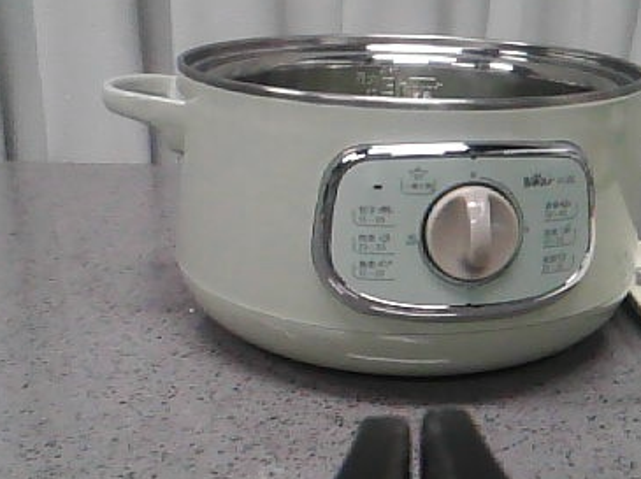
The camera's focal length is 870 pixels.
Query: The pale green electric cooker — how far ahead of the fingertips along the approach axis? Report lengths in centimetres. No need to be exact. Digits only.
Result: 23
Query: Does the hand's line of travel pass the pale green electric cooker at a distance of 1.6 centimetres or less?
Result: No.
